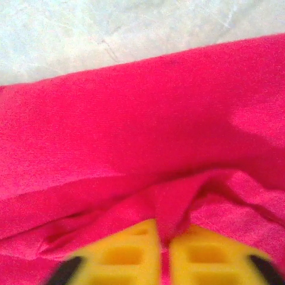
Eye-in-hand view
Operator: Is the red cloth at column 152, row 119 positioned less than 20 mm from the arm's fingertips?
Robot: no
